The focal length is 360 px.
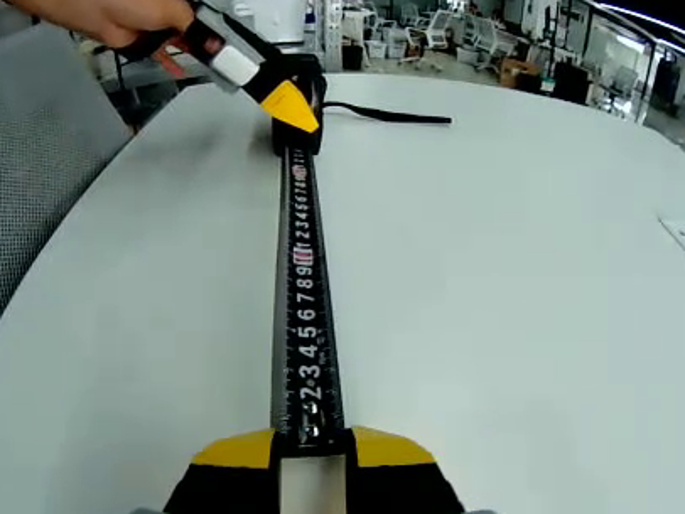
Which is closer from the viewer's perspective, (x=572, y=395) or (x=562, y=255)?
(x=572, y=395)

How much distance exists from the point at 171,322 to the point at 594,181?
0.43m

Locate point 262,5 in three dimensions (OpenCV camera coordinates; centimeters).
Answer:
(-25.1, -84.4, 96.3)

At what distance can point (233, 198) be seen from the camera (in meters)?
0.26

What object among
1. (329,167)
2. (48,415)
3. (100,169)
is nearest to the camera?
(48,415)

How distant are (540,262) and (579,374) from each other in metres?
0.09

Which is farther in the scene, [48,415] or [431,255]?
[431,255]

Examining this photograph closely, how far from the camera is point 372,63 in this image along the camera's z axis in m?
3.78

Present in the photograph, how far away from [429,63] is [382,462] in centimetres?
489.3

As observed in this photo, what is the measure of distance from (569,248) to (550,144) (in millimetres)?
239

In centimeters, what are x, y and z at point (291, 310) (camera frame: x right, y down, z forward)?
(-2.3, 2.5, 16.1)

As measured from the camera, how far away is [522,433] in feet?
0.42

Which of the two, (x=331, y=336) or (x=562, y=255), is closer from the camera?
(x=331, y=336)

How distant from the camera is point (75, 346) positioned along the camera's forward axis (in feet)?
0.48

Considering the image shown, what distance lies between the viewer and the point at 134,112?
1.37 meters

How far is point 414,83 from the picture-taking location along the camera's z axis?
1.826ft

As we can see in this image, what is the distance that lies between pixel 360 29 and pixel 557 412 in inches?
160.88

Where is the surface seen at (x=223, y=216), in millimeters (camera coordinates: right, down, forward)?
(-82, -28, 238)

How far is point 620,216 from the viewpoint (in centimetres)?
27.5

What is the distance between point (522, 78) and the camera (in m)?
3.69

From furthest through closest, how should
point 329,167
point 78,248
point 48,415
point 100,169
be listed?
point 100,169, point 329,167, point 78,248, point 48,415

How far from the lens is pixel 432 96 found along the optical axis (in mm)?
492

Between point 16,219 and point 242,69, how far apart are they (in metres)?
0.23
